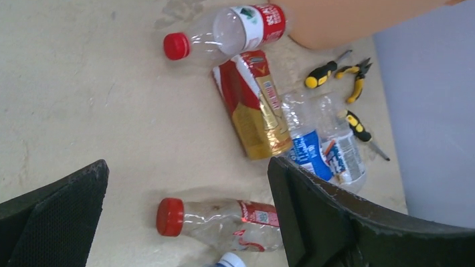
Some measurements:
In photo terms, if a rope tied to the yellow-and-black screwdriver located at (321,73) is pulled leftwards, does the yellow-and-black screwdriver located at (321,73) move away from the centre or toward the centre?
toward the centre

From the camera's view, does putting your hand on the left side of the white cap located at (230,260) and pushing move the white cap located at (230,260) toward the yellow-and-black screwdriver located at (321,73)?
yes

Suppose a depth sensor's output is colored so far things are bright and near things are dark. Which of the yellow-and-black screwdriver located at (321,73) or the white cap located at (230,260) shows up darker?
the white cap

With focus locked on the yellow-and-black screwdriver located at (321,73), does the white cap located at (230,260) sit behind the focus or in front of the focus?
in front of the focus

